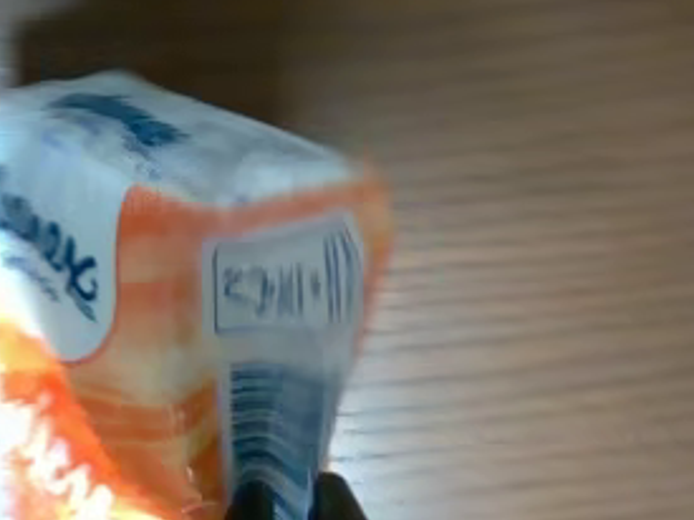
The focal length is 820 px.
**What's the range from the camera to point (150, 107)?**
~11.2 cm.

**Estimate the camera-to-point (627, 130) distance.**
~13.1 cm.

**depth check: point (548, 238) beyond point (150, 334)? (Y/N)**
Y.

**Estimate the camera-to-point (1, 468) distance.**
~13.7 cm.

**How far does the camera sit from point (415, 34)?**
~12.0 cm.

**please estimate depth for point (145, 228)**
~9.6 cm.

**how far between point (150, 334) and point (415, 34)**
~5.8 cm.

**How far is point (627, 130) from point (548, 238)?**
~2.1 cm.

